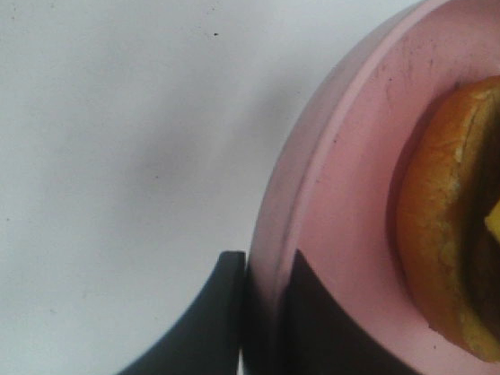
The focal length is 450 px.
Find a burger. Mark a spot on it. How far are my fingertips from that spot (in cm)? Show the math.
Where the fingertips would meet: at (259, 282), depth ≈ 12.0 cm
Burger: at (474, 248), depth ≈ 13.4 cm
Ahead = object depth − fingertip depth = 13.4 − 12.0 = 1.4 cm
Right of the fingertips ≈ 6.4 cm
Down from the fingertips ≈ -0.7 cm
Straight-line distance = √(ahead² + right² + down²) = √(1.4² + 6.4² + (-0.7)²) = 6.6 cm
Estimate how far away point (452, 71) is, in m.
0.156
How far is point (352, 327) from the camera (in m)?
0.080
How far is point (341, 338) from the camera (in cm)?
7.6
